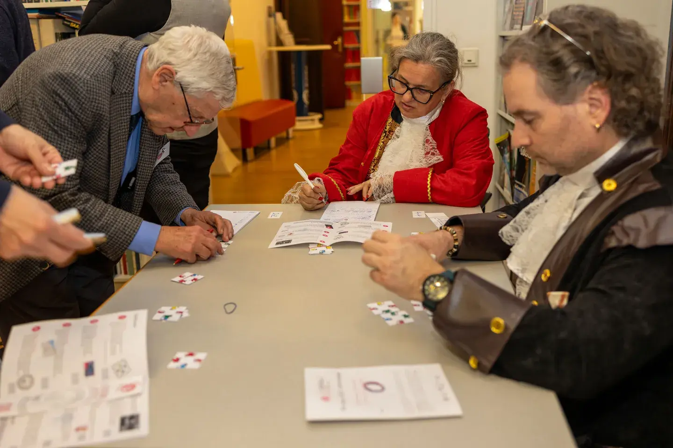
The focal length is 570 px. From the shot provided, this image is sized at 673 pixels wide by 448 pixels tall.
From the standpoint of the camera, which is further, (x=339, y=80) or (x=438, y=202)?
(x=339, y=80)

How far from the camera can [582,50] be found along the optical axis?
3.75 ft

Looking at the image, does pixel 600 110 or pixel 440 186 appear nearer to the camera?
pixel 600 110

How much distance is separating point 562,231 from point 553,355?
34 centimetres

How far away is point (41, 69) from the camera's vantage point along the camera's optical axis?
164 centimetres

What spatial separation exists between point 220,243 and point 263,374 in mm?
778

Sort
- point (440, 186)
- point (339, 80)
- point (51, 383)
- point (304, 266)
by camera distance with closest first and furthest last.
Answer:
1. point (51, 383)
2. point (304, 266)
3. point (440, 186)
4. point (339, 80)

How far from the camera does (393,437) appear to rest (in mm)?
969

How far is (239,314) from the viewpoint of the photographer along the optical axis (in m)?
1.42

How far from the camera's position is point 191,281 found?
1629mm

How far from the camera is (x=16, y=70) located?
176 centimetres

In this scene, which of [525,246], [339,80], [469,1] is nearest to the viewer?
[525,246]

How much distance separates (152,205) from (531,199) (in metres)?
1.37

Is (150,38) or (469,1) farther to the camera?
(469,1)

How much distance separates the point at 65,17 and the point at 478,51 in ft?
8.74

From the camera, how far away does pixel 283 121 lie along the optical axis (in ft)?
26.0

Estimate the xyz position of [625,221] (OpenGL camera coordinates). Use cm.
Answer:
(55, 0, -109)

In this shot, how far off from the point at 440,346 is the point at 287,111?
7048mm

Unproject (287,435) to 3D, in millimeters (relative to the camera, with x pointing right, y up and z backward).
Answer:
(-85, -363, -978)

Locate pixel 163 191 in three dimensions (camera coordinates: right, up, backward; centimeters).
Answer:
(-65, 12, -214)

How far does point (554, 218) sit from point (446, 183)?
1.03 metres

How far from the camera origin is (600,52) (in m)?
1.13

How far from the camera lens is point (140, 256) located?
12.3 ft
